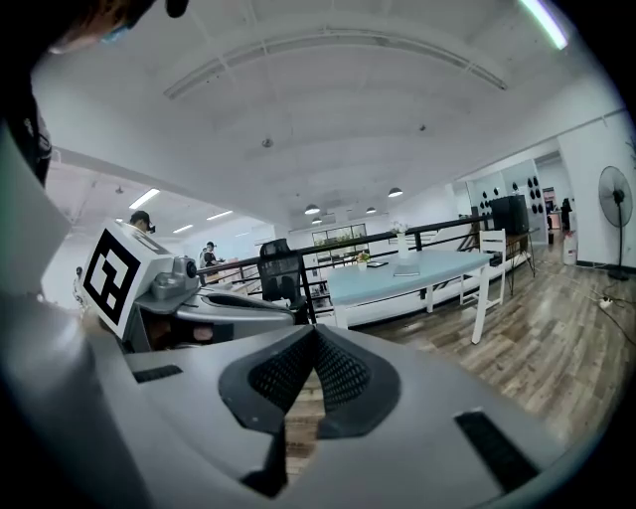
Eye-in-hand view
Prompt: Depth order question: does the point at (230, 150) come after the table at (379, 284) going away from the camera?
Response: Yes

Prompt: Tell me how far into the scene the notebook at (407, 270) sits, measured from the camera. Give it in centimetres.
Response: ~86.1 cm

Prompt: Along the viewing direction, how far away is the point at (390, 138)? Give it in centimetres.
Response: ~333.3 cm

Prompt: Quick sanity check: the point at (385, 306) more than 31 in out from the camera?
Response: Yes

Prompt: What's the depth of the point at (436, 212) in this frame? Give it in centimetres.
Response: ~447.9 cm

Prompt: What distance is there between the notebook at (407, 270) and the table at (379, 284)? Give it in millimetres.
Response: ~248 mm

